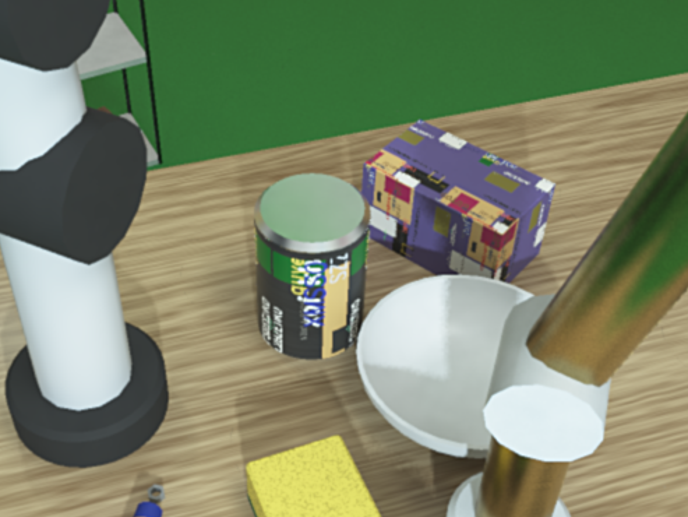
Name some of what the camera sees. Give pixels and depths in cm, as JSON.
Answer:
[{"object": "box", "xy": [455, 206], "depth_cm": 70.8}, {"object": "can", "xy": [311, 264], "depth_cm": 62.4}]

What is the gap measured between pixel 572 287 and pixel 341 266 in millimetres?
221

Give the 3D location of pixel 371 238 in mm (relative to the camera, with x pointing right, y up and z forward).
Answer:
(21, 15, 780)

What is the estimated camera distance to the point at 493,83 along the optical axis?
2400 mm

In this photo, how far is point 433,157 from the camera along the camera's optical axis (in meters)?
0.746

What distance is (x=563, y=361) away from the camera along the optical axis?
44.8 centimetres

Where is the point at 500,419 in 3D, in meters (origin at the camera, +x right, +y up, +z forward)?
(0.072, -0.074, 0.471)

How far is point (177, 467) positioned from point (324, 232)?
172 mm

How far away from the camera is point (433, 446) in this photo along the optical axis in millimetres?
609

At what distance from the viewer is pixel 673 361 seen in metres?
0.706

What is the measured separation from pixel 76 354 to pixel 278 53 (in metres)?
1.964

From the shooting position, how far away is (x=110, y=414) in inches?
24.06

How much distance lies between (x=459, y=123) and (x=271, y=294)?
0.311m

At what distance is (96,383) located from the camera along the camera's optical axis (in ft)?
1.972

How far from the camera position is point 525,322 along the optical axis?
48.2cm
